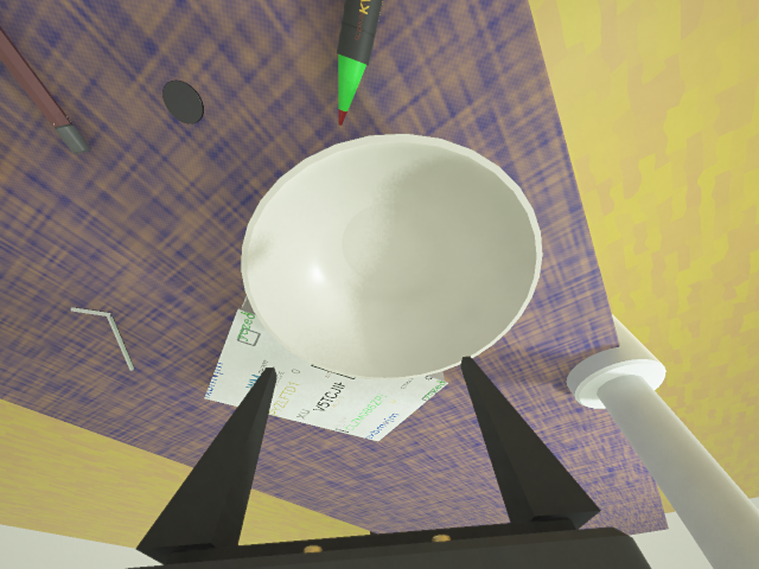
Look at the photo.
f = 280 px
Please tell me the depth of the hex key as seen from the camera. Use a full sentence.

The distance between the camera and the hex key comes out to 26.2 centimetres.

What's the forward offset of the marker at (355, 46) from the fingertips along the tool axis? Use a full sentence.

The marker at (355, 46) lies ahead of the gripper tips, along the gripper axis, by 8.2 centimetres.

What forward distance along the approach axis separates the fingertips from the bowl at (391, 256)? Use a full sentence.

The along-axis distance from the fingertips to the bowl works out to 9.8 centimetres.

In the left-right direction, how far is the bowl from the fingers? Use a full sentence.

Seen from the wrist camera, the bowl is offset from the fingertips by 2.1 centimetres to the right.

